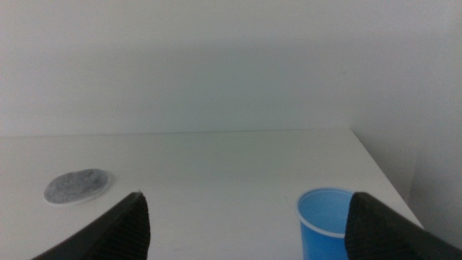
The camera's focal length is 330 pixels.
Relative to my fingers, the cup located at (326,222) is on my right.
